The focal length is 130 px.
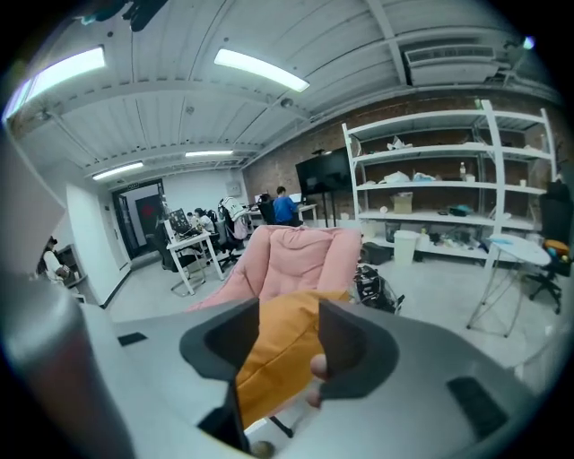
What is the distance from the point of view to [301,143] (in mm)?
2934

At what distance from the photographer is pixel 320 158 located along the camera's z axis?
7.493ft

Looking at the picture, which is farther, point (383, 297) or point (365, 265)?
point (365, 265)

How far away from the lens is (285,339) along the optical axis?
5.92 inches

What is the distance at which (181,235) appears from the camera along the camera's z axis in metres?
1.654

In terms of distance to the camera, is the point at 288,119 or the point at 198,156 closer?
the point at 288,119

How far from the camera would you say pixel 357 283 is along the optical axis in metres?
1.241

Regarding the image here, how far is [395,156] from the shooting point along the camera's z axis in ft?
4.847

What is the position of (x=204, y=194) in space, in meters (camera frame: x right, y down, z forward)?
(-3.133, -1.459, 4.452)

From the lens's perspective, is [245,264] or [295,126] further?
[295,126]

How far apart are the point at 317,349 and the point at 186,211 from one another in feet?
17.802

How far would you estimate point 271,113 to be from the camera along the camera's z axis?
2.296 metres

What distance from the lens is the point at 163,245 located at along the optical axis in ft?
4.827

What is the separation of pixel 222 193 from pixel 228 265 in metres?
3.672

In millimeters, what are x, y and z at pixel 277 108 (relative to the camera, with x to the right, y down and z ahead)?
(-198, -2248, 1915)

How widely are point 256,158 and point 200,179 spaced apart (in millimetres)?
2258

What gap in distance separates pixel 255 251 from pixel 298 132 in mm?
3185

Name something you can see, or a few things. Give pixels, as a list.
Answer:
- shelving (431,188)
